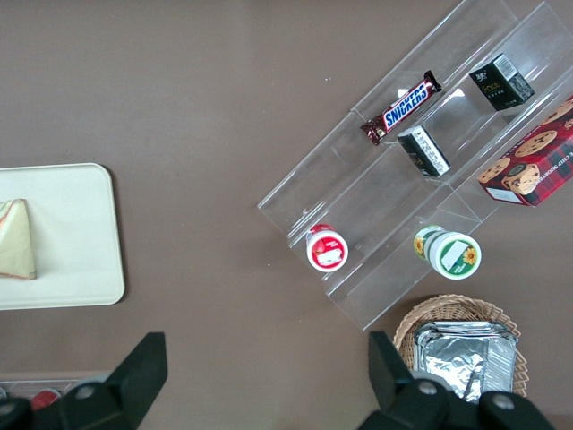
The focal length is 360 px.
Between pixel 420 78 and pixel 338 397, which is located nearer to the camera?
pixel 420 78

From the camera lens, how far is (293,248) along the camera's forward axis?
23.55 inches

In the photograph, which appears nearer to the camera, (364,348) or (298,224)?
(298,224)

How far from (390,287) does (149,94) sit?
0.498 m

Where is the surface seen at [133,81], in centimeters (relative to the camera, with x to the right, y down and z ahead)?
(-25.7, -21.2, 58.0)

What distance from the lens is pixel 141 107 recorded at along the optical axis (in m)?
0.586

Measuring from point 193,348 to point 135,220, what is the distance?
0.829ft

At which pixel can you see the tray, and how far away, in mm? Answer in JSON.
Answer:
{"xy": [72, 233], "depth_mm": 617}

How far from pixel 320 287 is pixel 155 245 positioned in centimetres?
29.9

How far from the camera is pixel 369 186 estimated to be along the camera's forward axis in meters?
0.602

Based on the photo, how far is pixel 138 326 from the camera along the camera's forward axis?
0.648 meters

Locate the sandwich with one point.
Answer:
[18, 238]

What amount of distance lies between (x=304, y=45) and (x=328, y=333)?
0.494 metres

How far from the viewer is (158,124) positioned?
0.589 m

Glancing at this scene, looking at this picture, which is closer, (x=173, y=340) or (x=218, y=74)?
(x=218, y=74)

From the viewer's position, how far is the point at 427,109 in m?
0.538

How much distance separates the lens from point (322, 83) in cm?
57.8

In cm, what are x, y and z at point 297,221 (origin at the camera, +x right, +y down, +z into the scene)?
(1.0, 1.6, 61.1)

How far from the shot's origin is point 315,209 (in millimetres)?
606
